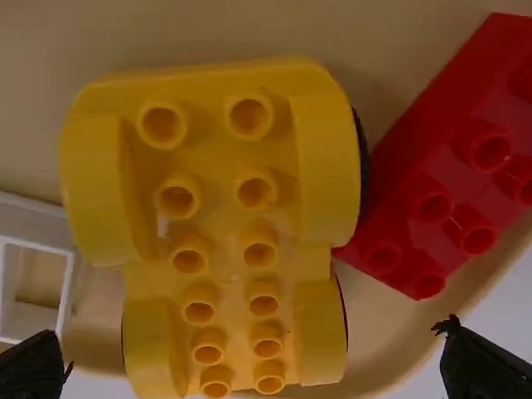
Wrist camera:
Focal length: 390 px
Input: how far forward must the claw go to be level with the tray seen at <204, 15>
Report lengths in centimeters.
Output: 2.4 centimeters.
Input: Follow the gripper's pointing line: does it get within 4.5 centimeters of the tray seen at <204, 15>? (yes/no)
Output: No.
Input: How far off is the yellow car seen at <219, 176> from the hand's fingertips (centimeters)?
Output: 4.5 centimeters.
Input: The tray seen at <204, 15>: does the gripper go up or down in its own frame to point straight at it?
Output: Up.
